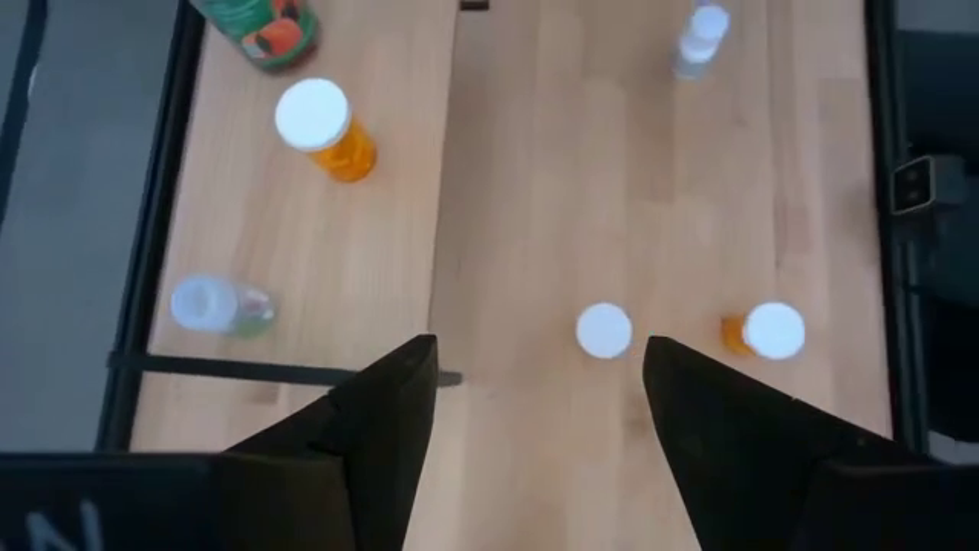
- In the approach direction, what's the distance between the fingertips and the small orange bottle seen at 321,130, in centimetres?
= 21
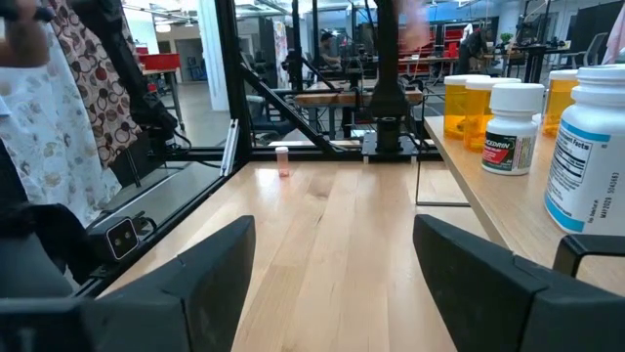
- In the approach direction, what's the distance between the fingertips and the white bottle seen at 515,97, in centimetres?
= 14
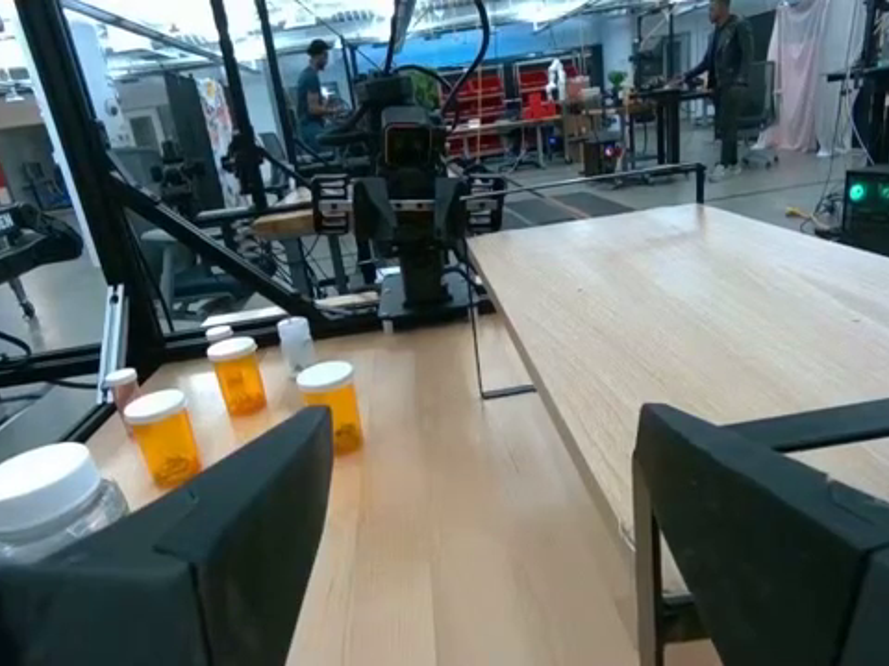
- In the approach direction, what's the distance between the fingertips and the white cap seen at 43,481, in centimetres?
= 13
